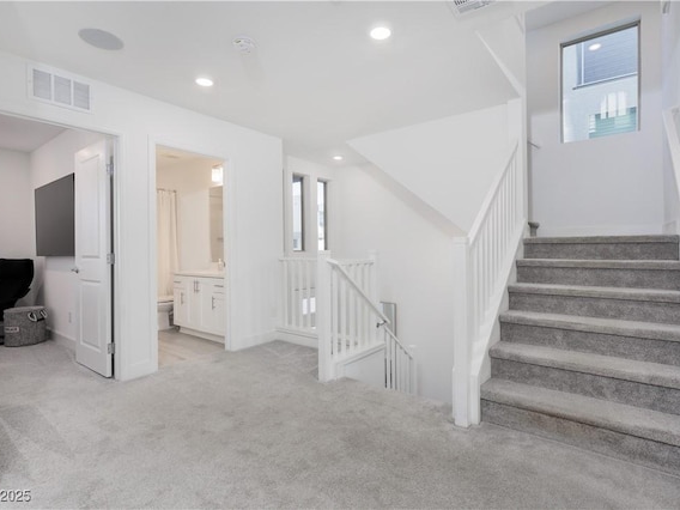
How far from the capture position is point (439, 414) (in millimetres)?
2402

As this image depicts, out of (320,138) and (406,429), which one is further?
(320,138)

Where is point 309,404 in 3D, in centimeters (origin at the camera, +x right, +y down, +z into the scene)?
(-22, 107, 268)

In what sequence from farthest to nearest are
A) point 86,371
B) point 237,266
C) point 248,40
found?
point 237,266, point 86,371, point 248,40

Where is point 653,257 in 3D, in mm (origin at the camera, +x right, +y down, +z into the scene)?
(2372, 23, 2774)

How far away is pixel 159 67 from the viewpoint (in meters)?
2.92

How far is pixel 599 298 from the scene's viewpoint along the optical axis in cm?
253

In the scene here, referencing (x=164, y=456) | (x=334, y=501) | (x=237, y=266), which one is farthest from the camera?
(x=237, y=266)

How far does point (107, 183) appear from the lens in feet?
10.8

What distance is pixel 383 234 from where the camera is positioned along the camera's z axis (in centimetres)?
567

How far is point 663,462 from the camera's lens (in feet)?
5.82

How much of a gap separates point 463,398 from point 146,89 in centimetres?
354

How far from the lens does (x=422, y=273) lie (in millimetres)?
5216

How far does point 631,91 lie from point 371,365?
4.05 metres

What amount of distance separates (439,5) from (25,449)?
3.57 meters

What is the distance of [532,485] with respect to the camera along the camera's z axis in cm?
169

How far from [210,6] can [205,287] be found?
3364mm

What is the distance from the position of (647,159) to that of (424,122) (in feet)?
7.70

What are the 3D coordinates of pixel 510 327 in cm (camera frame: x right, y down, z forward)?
(124, 52, 267)

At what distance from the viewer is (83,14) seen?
7.45 feet

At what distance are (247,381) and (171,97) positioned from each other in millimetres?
2678

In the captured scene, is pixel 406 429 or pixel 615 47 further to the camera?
pixel 615 47

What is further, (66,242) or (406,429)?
(66,242)
